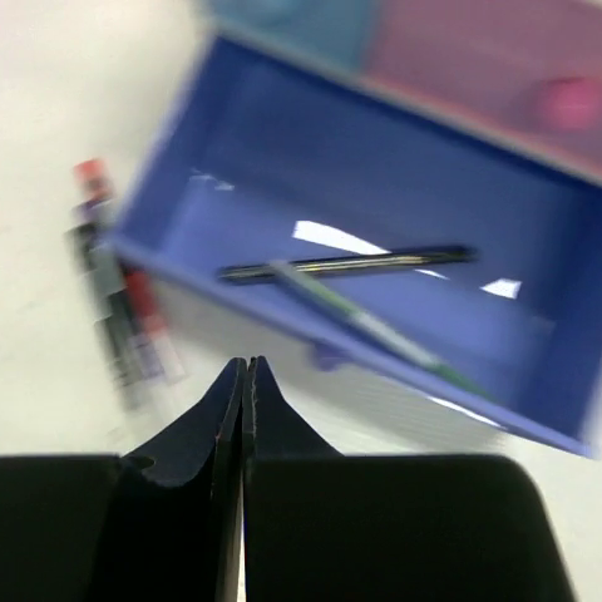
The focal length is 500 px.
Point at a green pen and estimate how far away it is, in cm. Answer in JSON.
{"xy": [305, 285], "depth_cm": 28.2}
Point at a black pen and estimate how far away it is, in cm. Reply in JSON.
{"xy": [453, 253], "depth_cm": 28.0}
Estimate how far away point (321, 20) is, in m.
0.190
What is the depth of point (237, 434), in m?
0.089
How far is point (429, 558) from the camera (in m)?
0.029
